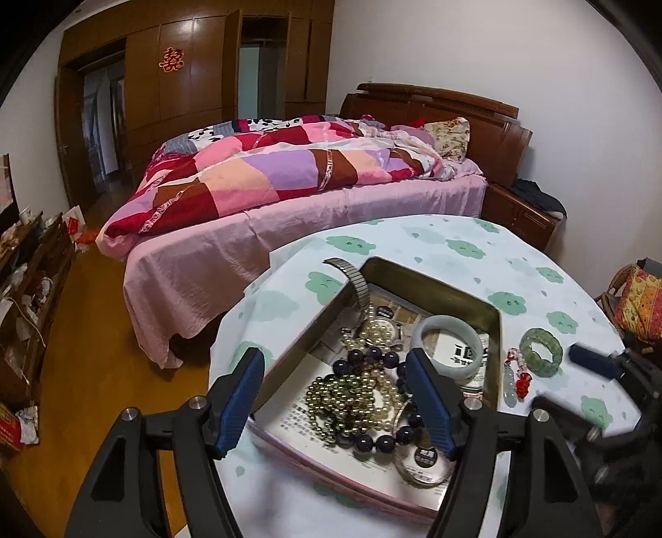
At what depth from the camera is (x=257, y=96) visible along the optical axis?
297.1 cm

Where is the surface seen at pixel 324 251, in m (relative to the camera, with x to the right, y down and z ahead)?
(-0.012, -0.042, 0.323)

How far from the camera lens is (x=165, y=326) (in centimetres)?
70.7

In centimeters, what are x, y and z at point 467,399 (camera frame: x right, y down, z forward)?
(4.7, 4.0, 7.4)

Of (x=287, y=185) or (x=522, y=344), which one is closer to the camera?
(x=522, y=344)

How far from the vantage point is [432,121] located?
5.300 feet

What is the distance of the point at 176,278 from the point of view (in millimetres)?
655

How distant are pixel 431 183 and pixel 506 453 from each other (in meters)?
1.267

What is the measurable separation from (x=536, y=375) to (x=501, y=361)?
0.342 feet

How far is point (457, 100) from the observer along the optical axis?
4.673 feet

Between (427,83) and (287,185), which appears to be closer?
(287,185)

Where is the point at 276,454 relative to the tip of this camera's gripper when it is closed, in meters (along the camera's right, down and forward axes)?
(-0.038, 0.079, 0.010)

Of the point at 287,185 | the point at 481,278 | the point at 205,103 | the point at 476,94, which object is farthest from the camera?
the point at 205,103

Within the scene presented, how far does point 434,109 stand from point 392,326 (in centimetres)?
214.2

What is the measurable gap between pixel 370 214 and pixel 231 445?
0.973 m

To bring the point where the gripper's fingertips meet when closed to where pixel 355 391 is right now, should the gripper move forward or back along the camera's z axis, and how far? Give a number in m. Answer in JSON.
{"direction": "forward", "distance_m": 0.035}

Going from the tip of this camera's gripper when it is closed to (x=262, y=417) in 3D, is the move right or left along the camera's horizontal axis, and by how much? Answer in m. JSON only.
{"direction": "left", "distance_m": 0.048}

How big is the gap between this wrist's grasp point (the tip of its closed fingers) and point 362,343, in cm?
9.1

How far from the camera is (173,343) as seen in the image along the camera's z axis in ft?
2.843

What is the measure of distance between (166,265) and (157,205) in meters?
0.191

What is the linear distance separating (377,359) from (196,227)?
2.218 feet

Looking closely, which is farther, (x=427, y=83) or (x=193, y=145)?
(x=427, y=83)

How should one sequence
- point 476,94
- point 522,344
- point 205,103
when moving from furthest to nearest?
point 205,103
point 476,94
point 522,344

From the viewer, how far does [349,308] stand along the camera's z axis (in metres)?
0.256

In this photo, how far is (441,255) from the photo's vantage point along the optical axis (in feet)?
1.149

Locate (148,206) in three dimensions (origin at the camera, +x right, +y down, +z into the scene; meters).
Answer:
(-0.569, -0.242, 0.602)

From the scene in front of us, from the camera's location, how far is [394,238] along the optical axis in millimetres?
370
